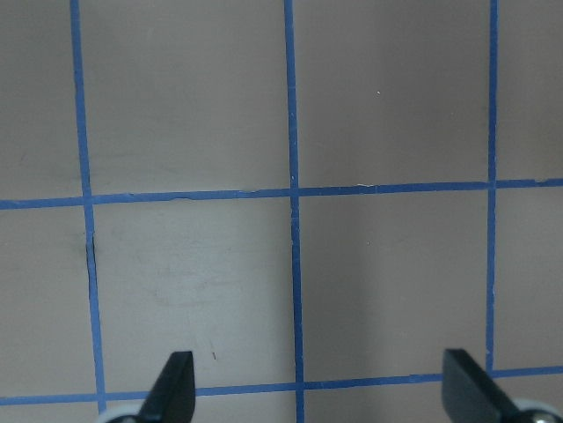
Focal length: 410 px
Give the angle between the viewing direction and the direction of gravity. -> 5 deg.
